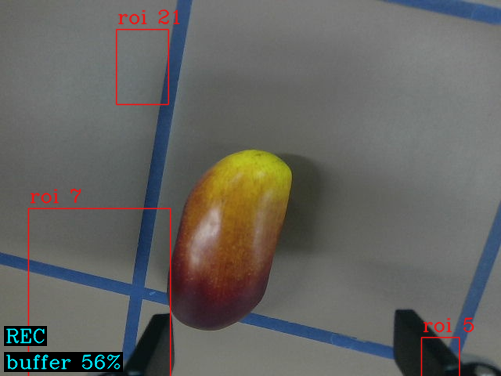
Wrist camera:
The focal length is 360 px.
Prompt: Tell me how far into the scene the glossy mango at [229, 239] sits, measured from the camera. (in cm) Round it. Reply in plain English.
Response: The camera is separated from the glossy mango at [229, 239] by 20 cm.

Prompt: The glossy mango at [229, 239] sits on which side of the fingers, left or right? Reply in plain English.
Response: With the gripper as reference, the glossy mango at [229, 239] sits to the left.

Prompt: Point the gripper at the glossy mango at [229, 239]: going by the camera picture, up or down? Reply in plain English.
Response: Pointing the TCP at the glossy mango at [229, 239] means moving it in the image up.

